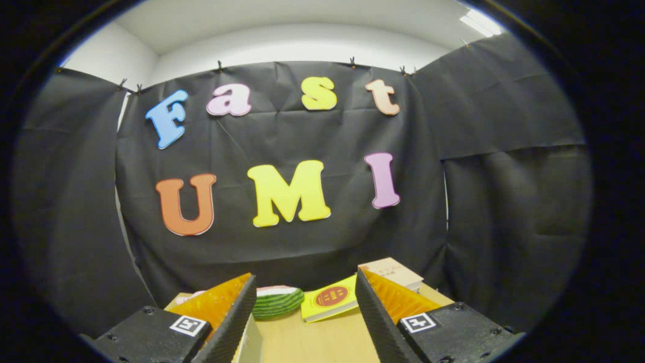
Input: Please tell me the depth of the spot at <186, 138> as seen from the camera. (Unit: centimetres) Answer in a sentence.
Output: In camera coordinates, the spot at <186, 138> has a depth of 78.3 centimeters.
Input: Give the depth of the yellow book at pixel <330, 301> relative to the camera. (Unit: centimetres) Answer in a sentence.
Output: The camera sees the yellow book at pixel <330, 301> at a depth of 57.3 centimeters.
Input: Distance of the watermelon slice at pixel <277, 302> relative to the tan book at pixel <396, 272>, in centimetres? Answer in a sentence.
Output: The distance of the tan book at pixel <396, 272> from the watermelon slice at pixel <277, 302> is about 44.8 centimeters.
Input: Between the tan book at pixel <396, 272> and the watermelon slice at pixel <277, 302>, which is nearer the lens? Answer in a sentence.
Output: Comparing how far the watermelon slice at pixel <277, 302> and the tan book at pixel <396, 272> are from the camera, the nearer is the watermelon slice.
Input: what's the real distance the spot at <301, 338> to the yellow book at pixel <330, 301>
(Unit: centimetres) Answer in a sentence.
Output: The segment joining the spot at <301, 338> and the yellow book at pixel <330, 301> has a length of 19.4 centimeters.
